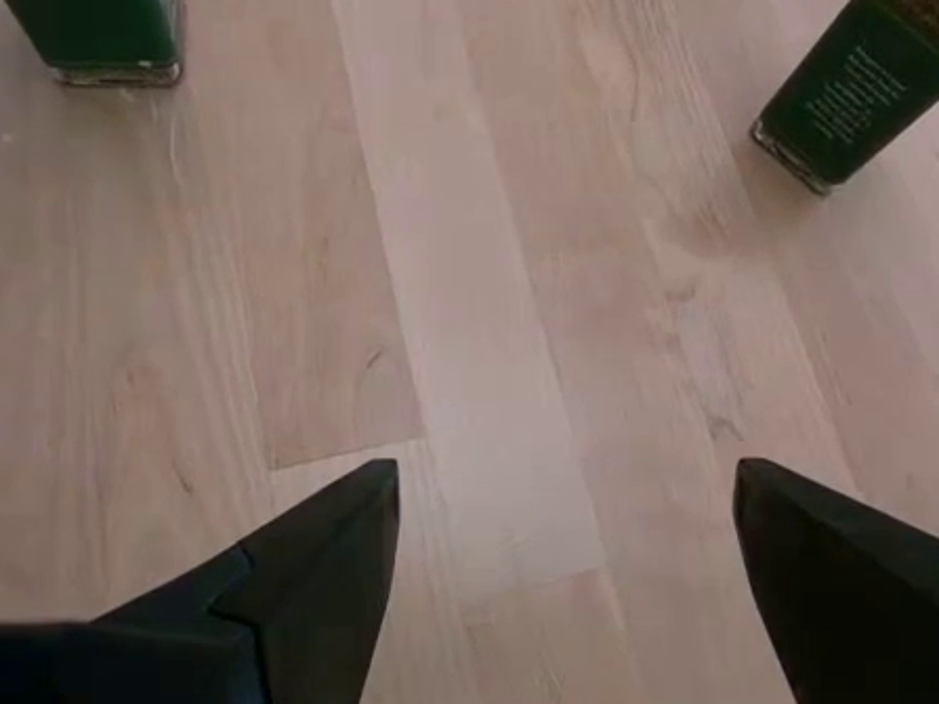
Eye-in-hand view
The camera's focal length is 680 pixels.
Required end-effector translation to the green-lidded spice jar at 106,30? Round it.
left by 13 centimetres, up by 8 centimetres, forward by 14 centimetres
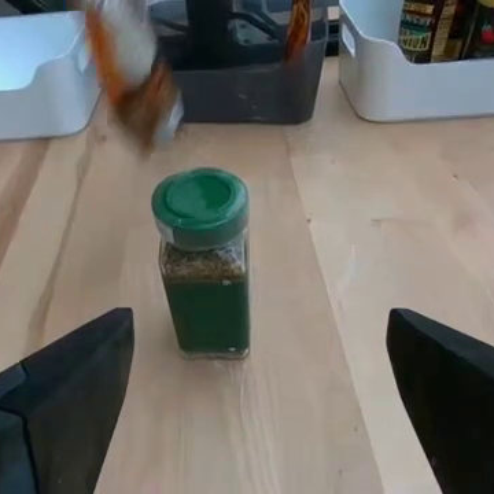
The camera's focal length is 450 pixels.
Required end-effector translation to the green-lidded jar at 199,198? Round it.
left by 2 centimetres, up by 1 centimetre, forward by 10 centimetres
